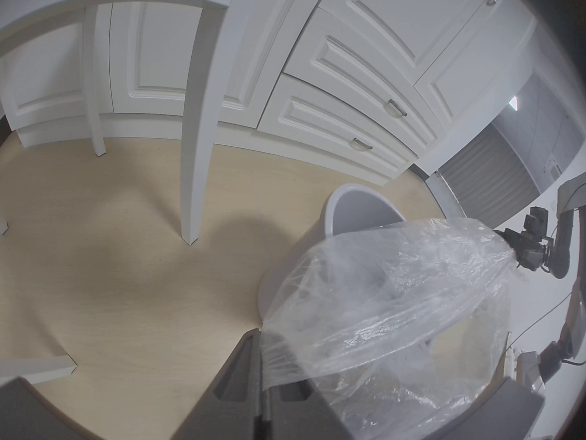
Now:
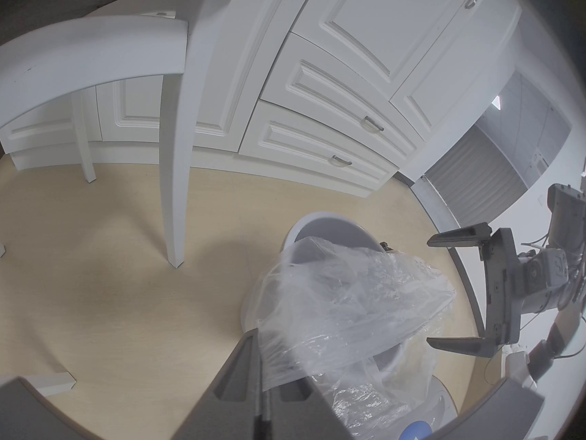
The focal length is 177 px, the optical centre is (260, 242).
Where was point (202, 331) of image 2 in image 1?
[216, 313]
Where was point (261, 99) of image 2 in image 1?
[284, 72]
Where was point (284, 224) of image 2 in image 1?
[302, 206]
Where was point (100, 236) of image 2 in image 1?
[109, 210]
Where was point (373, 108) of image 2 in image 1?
[397, 92]
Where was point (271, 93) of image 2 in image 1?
[295, 67]
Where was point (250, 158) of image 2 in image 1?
[269, 136]
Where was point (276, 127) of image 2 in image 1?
[298, 104]
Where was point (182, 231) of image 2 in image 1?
[200, 201]
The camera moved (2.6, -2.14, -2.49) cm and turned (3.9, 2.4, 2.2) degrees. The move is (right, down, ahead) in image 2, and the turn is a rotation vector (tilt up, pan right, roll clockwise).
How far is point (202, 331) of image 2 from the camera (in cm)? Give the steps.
Same point in image 1: (216, 313)
Lens distortion: too large to triangulate
Depth ≈ 31.6 cm
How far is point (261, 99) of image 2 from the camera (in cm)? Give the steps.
Same point in image 1: (284, 72)
Lens distortion: too large to triangulate
Depth ≈ 37.7 cm
